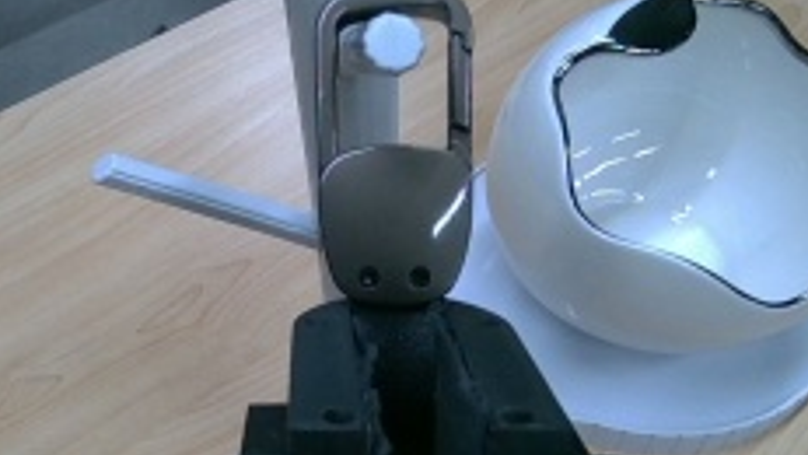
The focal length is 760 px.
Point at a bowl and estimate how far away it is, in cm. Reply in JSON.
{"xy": [687, 145], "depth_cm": 31.2}
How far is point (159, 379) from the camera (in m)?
0.32
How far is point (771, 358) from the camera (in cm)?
28.8
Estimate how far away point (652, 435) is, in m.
0.28
